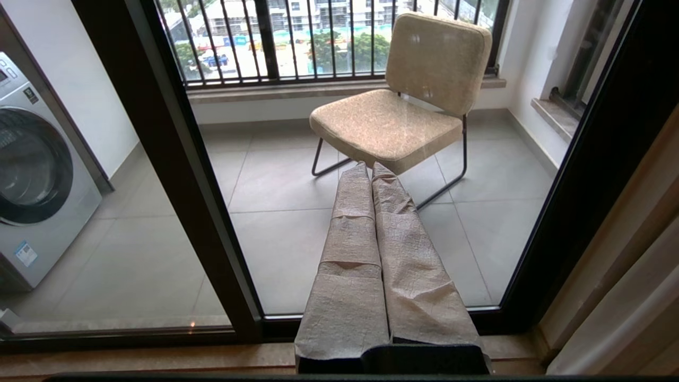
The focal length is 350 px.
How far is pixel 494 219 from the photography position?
155.8 cm

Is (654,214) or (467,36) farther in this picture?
(467,36)

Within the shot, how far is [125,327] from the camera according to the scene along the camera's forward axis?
1.299m

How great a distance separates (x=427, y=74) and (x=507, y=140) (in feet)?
2.237

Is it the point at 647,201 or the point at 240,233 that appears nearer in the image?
the point at 647,201

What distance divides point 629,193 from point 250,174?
1637 millimetres

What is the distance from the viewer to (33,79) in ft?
4.670

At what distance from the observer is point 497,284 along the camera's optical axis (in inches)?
52.45

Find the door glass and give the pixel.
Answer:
[297,222]

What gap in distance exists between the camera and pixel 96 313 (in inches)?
54.25

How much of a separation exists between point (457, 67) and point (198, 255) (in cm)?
124.3

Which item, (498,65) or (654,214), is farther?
(498,65)

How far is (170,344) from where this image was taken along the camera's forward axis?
123.3 centimetres

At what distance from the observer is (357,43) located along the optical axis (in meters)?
2.018

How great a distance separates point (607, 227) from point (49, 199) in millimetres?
1951

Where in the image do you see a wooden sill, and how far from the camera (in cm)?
[132, 361], 120.2 cm

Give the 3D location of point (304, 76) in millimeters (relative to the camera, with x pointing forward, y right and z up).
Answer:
(2146, -226, 759)

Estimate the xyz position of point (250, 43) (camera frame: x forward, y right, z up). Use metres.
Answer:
(2.043, -0.539, 0.921)

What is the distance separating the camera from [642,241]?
26.15 inches
